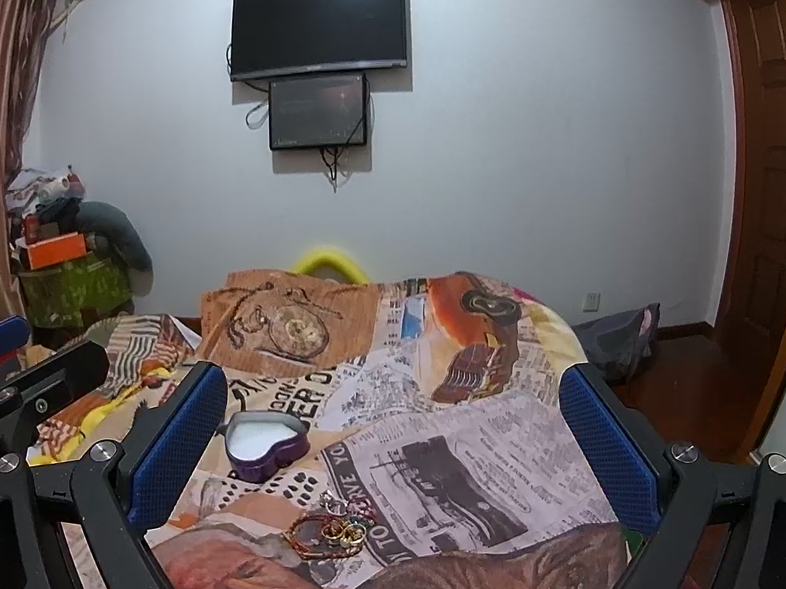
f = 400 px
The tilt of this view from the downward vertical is 74°.
